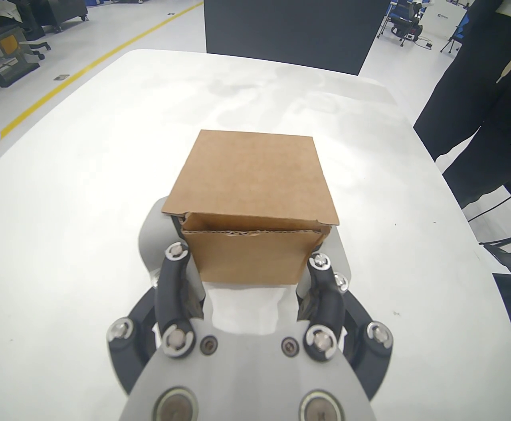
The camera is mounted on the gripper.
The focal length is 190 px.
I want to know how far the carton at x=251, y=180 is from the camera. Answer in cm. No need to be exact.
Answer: 11 cm
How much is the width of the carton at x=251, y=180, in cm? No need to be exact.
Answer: 8 cm
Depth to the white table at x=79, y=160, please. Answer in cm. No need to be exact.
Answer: 22 cm
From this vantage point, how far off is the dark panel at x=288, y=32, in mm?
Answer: 768 mm
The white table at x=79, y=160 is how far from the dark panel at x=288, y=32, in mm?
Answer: 968 mm
